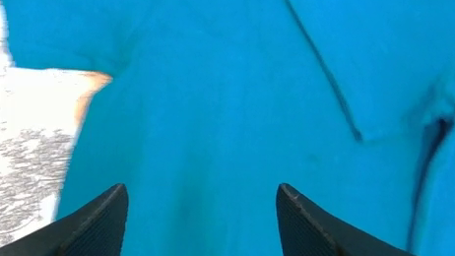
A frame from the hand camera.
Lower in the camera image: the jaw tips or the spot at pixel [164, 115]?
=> the jaw tips
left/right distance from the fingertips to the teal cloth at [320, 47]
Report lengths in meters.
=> 0.089 meters right
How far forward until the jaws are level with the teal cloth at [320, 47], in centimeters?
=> ~16.3 centimeters
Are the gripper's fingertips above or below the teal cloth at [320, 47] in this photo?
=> below
